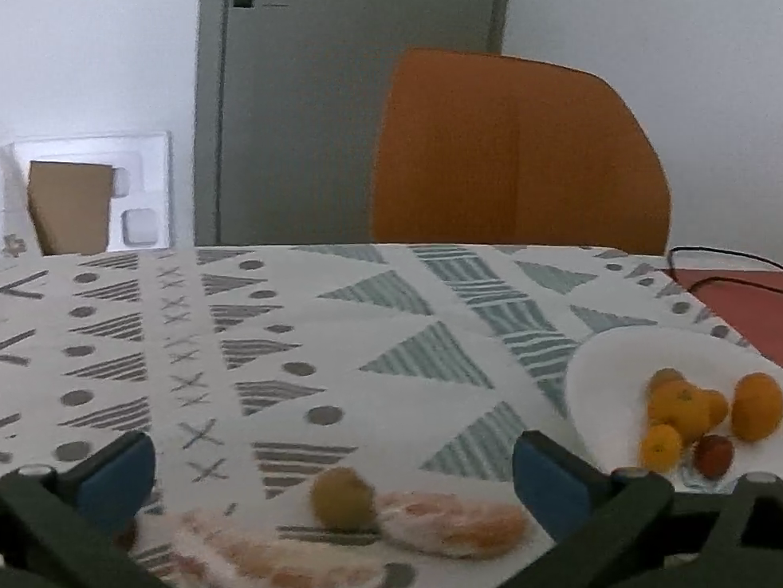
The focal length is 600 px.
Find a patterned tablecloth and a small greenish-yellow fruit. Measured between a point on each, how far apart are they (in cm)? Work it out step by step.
Patterned tablecloth: at (264, 338), depth ≈ 35.5 cm
Small greenish-yellow fruit: at (342, 497), depth ≈ 23.6 cm
Difference across the image ≈ 7.4 cm
Depth difference = 35.5 − 23.6 = 11.9 cm
Total distance = √(difference across the image² + depth difference²) = √(7.4² + 11.9²) = 14.0 cm
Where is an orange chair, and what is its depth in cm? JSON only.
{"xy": [516, 156], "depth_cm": 77.3}
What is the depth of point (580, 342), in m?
0.388
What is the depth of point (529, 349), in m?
0.371
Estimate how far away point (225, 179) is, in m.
1.622
